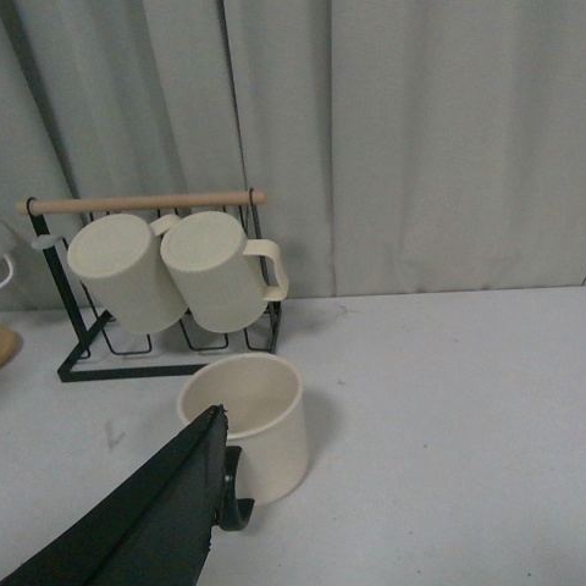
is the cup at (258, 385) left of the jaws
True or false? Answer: True.
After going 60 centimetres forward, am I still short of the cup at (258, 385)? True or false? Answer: False.
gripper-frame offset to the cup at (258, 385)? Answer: Left by 10.2 centimetres, down by 20.6 centimetres, forward by 25.1 centimetres.
